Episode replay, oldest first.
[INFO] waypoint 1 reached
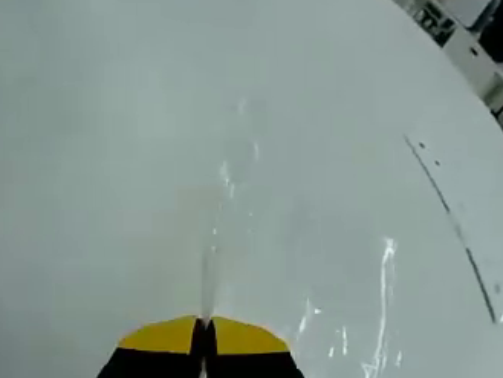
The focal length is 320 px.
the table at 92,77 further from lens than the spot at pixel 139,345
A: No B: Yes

B: Yes

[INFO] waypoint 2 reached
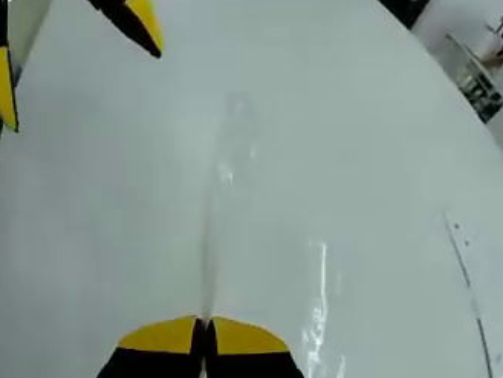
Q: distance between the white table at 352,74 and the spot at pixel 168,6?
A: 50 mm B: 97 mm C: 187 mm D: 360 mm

D: 360 mm

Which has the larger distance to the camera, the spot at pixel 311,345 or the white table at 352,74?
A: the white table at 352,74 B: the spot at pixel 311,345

A: the white table at 352,74

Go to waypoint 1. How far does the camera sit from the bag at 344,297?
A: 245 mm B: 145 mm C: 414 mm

A: 245 mm

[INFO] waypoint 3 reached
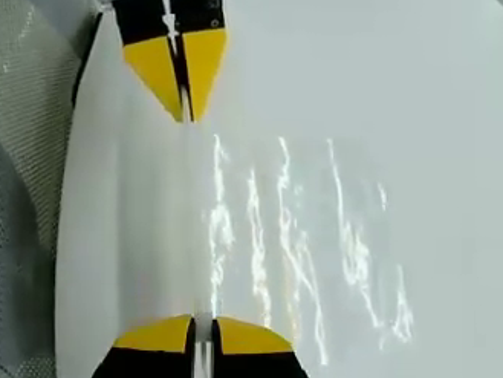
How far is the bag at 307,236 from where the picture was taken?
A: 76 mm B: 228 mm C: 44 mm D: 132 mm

B: 228 mm

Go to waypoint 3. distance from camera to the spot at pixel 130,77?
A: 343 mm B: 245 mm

B: 245 mm

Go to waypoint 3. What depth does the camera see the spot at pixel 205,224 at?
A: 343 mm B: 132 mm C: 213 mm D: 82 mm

C: 213 mm

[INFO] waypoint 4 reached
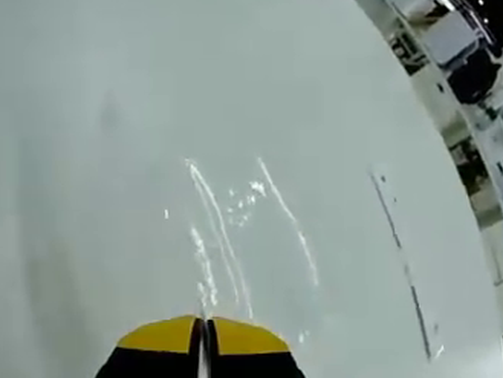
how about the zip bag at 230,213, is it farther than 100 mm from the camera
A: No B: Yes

B: Yes

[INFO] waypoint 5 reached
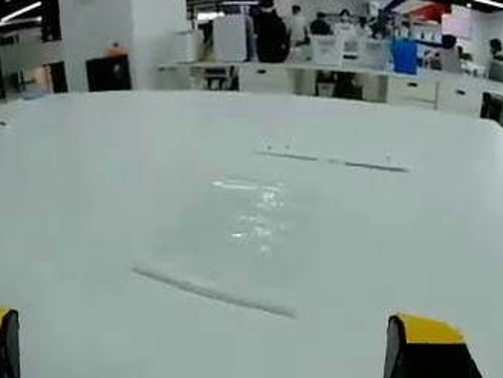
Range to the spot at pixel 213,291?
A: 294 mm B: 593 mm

A: 294 mm

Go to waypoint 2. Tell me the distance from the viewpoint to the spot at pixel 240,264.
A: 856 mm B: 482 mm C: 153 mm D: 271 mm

D: 271 mm

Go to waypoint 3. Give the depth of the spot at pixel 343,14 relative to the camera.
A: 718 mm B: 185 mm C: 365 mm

C: 365 mm

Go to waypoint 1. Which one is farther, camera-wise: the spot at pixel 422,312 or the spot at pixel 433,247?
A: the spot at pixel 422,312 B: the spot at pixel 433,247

B: the spot at pixel 433,247

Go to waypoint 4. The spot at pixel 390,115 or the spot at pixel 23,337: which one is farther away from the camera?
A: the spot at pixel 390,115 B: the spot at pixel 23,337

A: the spot at pixel 390,115

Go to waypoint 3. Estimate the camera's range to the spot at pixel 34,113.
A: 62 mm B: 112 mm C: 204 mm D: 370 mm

C: 204 mm

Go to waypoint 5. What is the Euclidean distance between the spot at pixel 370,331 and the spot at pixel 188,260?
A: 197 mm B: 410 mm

A: 197 mm

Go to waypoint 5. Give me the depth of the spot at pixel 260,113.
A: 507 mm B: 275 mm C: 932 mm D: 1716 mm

C: 932 mm

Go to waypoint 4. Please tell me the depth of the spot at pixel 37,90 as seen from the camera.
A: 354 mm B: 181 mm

B: 181 mm

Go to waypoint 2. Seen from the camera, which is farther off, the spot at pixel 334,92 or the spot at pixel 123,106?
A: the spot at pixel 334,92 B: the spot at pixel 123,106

A: the spot at pixel 334,92

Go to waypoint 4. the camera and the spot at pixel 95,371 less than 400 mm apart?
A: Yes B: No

A: Yes

